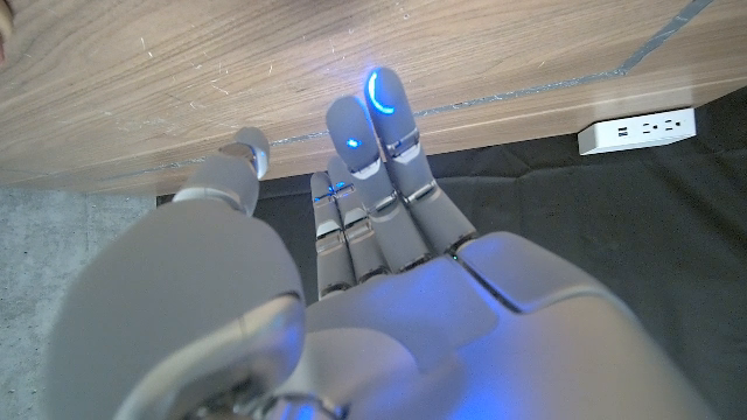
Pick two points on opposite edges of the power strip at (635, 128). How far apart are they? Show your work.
Actual size: about 5.0 cm
Endpoints: (634, 117), (638, 147)
Size in the image = sqrt((638 - 634)^2 + (147 - 117)^2) = 30 px
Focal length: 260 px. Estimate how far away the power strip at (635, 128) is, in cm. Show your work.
Depth = focal length * actual size / size in the image = 260 * 5.0 / 30 = 43.3 cm
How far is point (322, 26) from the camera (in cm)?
20.3
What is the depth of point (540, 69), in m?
0.289
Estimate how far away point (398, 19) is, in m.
0.202
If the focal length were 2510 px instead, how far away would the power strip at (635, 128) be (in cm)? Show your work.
Depth = focal length * actual size / size in the image = 2510 * 5.0 / 30 = 418.3 cm
